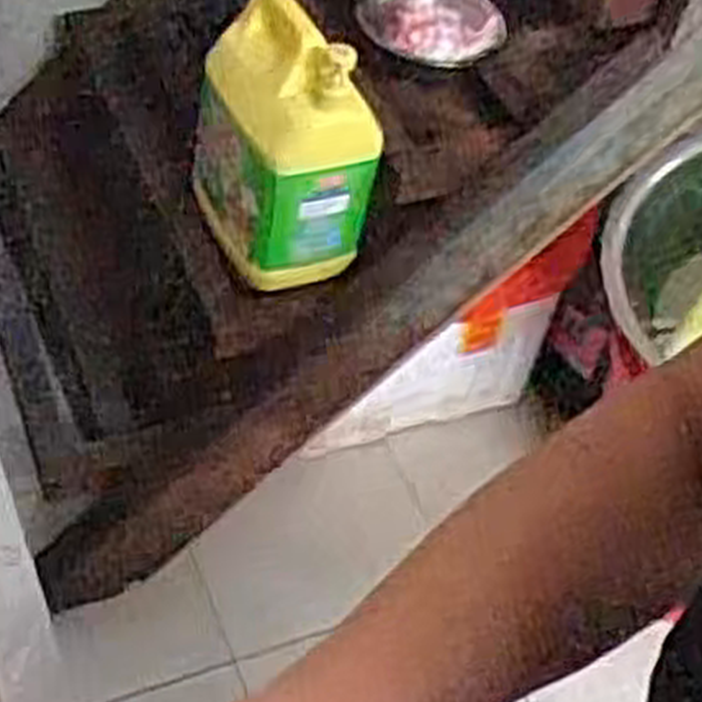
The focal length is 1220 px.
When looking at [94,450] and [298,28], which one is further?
[94,450]

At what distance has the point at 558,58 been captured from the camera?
1258 mm

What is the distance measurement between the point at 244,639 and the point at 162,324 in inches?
16.01

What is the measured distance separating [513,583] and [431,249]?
2.977ft

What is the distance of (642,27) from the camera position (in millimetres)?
1227

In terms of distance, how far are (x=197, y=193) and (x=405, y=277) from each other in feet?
0.81

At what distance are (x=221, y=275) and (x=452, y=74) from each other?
0.34 m

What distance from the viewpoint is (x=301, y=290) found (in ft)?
4.49

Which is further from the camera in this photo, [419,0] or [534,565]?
[419,0]

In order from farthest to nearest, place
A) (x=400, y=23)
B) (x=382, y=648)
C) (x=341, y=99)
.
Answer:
(x=400, y=23) → (x=341, y=99) → (x=382, y=648)

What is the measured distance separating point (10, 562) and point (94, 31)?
0.80m

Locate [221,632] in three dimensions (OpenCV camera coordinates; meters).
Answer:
(-0.158, 0.342, 1.486)

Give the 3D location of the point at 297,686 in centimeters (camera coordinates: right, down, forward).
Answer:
(-1.8, 10.8, 39.5)

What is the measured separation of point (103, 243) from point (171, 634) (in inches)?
18.77

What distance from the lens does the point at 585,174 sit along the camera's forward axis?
1269 millimetres

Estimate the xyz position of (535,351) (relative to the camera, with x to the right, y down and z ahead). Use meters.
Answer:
(0.252, -0.001, 1.681)

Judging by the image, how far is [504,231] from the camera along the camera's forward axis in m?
1.29

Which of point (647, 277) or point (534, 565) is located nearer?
point (534, 565)

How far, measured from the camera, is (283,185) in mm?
1219

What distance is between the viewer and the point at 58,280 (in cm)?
147.6

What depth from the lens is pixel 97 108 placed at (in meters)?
1.85

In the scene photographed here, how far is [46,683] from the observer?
4.610 feet

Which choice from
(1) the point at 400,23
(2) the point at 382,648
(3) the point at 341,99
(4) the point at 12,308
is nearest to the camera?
(2) the point at 382,648
